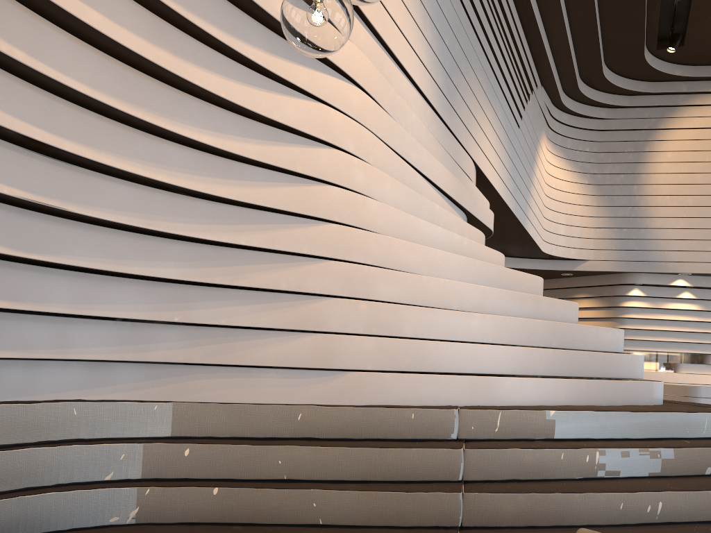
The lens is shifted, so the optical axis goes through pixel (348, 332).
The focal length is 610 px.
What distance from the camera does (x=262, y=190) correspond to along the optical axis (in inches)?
108

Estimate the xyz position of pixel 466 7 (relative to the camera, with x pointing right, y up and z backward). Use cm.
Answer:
(95, 261, -491)

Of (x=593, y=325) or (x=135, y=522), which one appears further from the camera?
(x=593, y=325)

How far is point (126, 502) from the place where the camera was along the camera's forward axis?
2.62 metres

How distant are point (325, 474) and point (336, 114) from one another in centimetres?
172

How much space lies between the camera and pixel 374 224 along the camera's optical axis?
3.21 metres

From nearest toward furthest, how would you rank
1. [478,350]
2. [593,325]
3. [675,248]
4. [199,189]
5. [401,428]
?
[199,189] → [401,428] → [478,350] → [675,248] → [593,325]

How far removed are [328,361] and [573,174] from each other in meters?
8.48

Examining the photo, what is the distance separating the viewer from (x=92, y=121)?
7.10 feet

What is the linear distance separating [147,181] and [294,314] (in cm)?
89

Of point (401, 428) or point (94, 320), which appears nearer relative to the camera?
point (94, 320)

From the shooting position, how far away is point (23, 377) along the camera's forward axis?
2442 mm

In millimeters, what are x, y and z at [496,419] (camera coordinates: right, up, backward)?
(791, -463, -3265)

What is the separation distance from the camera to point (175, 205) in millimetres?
2541

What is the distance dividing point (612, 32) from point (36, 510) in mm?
9160

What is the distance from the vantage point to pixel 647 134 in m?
9.99

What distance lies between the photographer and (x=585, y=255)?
397 inches

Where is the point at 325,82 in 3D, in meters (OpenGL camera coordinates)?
(-0.11, 1.18, -2.88)

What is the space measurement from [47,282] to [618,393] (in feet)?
11.1

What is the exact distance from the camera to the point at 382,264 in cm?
321

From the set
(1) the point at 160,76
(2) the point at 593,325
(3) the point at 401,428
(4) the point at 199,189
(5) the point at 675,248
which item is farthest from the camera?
(2) the point at 593,325

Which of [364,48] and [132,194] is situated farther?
[364,48]

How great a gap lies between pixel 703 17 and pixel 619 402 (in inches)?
280
